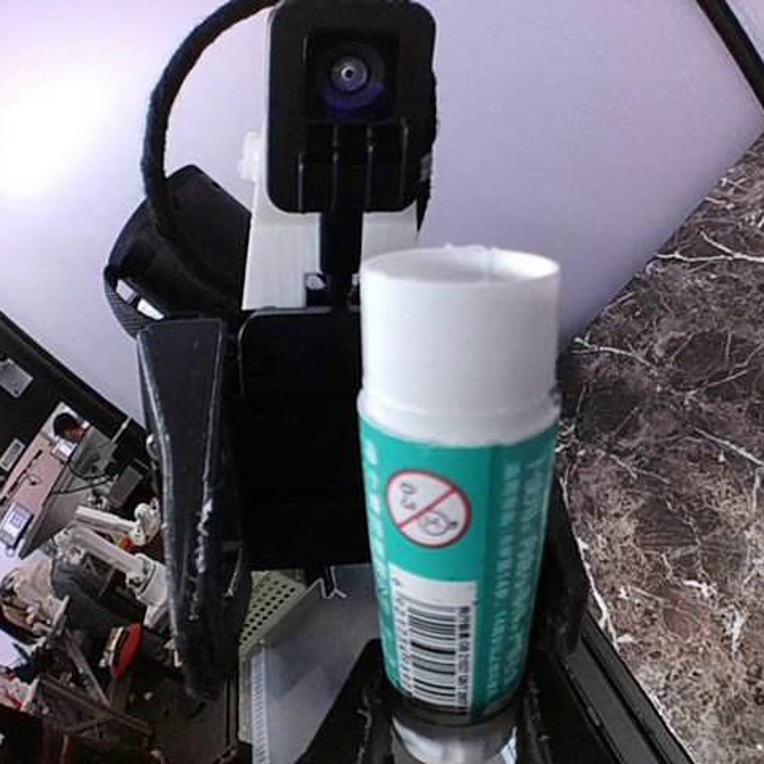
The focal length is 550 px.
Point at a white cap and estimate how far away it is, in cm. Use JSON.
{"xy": [460, 319], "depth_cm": 5.2}
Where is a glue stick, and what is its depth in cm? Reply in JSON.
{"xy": [460, 409], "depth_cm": 5.5}
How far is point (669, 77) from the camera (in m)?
0.66
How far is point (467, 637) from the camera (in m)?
0.07
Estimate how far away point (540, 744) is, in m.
0.06
